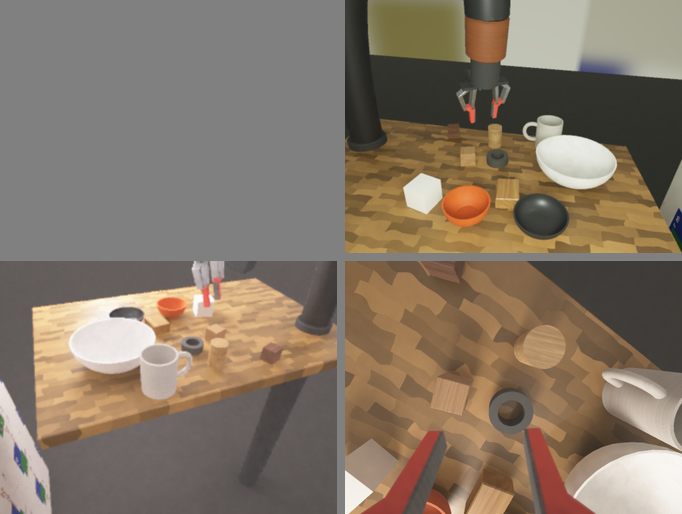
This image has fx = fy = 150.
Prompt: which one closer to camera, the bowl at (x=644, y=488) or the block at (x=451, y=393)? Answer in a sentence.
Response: For the bowl at (x=644, y=488) versus the block at (x=451, y=393), closer to the camera is the block.

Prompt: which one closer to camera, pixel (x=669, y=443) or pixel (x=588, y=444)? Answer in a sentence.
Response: For pixel (x=669, y=443) versus pixel (x=588, y=444), closer to the camera is pixel (x=669, y=443).

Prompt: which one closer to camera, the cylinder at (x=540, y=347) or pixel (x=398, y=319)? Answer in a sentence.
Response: For the cylinder at (x=540, y=347) versus pixel (x=398, y=319), closer to the camera is the cylinder at (x=540, y=347).

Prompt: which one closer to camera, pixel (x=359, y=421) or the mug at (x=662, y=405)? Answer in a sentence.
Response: For pixel (x=359, y=421) versus the mug at (x=662, y=405), closer to the camera is the mug at (x=662, y=405).

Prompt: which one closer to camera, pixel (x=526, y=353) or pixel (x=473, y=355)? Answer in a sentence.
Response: For pixel (x=526, y=353) versus pixel (x=473, y=355), closer to the camera is pixel (x=526, y=353).

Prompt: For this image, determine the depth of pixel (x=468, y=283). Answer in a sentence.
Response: The range from the camera to pixel (x=468, y=283) is 16.2 centimeters.

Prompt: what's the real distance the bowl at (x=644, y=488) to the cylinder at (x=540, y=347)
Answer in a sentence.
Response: The segment joining the bowl at (x=644, y=488) and the cylinder at (x=540, y=347) has a length of 26.5 centimeters.

